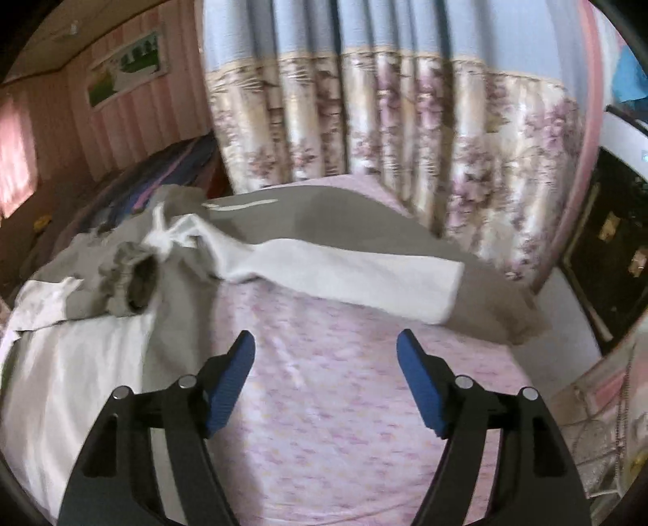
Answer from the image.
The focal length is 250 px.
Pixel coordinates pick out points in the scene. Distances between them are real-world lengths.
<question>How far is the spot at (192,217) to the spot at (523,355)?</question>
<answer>36.3 centimetres</answer>
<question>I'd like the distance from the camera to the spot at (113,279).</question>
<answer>20.6 centimetres</answer>
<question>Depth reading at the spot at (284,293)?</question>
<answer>23.1 centimetres</answer>
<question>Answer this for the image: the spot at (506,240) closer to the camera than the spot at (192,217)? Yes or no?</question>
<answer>no</answer>
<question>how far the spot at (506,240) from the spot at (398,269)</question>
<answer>49.6 centimetres</answer>
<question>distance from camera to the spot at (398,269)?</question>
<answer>19.1 centimetres</answer>
